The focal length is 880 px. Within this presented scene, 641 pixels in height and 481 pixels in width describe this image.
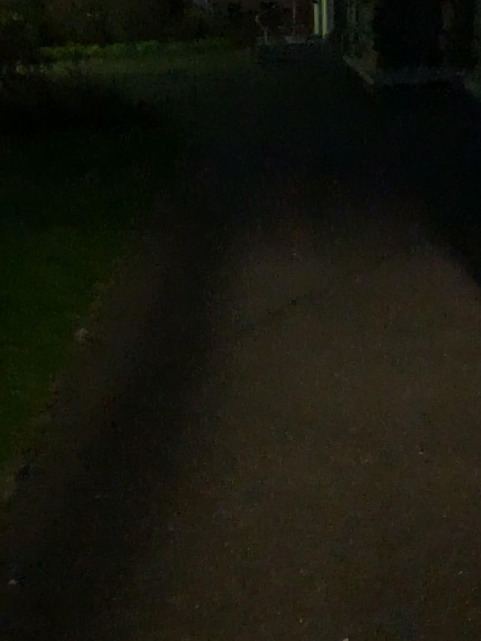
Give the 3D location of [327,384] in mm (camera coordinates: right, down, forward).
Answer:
(322, 239, 3280)

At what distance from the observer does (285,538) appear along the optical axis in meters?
2.40

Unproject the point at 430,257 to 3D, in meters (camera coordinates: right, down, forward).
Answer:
(1.03, -0.34, 4.72)

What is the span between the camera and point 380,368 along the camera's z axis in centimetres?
339

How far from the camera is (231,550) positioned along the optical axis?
2.36 metres

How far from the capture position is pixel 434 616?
209cm

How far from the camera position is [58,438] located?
3.00 m

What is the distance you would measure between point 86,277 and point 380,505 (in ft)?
8.33

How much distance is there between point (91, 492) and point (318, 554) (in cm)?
75

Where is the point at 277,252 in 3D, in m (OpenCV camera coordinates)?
(0.21, -0.38, 4.91)

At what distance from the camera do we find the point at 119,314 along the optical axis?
409cm

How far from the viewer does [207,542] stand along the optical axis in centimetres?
240

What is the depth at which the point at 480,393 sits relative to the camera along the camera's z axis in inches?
124

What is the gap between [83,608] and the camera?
7.15ft
